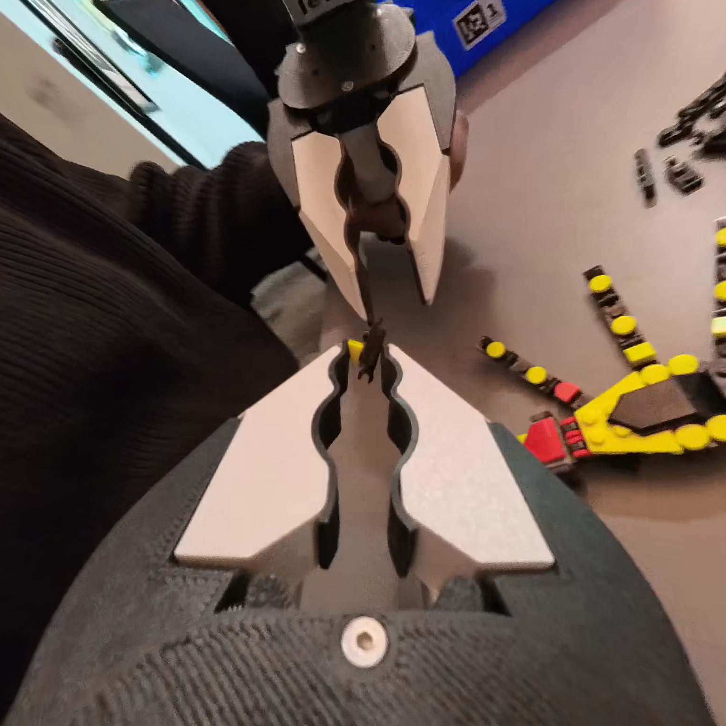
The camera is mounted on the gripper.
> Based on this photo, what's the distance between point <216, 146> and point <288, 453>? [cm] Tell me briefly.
Around 461.9 cm.
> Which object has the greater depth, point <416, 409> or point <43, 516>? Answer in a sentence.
The more distant is point <43, 516>.
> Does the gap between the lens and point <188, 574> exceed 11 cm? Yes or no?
No
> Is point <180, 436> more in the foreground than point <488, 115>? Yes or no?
Yes
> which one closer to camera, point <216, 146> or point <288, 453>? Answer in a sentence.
Point <288, 453> is closer.
